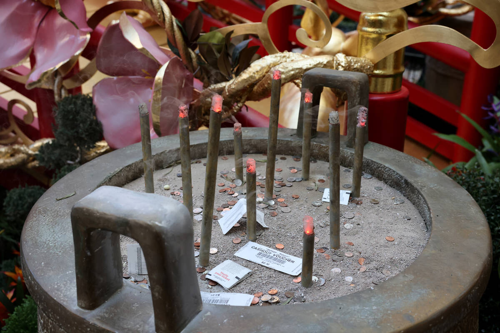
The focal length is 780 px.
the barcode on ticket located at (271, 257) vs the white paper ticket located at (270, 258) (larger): The white paper ticket.
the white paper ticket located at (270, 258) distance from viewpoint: 1.7 m.
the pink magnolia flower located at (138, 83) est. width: 0.3 m.
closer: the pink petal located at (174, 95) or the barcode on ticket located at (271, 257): The barcode on ticket.
